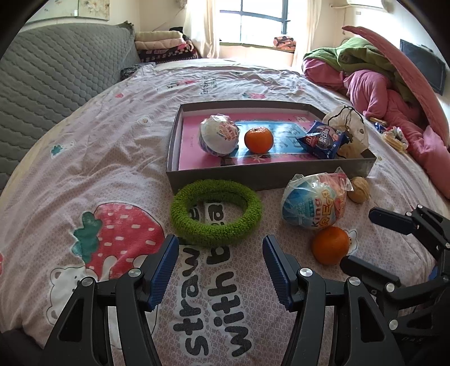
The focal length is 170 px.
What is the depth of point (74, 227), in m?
0.142
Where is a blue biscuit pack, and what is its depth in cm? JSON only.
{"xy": [323, 142], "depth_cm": 20.7}
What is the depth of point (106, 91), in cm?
57.8
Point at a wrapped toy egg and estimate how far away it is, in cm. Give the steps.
Position in the image: (219, 135)
Edge pixels: (207, 118), (233, 151)
Size in pixels = sqrt((233 - 207)^2 + (151 - 118)^2) = 42 px
Physical size ≈ 5.1 cm
Distance from the camera = focal length * physical size / size in pixels = 170 * 5.1 / 42 = 20.6 cm
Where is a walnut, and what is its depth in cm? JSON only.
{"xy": [359, 189], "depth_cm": 16.5}
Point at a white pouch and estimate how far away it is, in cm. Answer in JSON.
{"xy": [351, 126], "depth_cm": 20.3}
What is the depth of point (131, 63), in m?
1.055
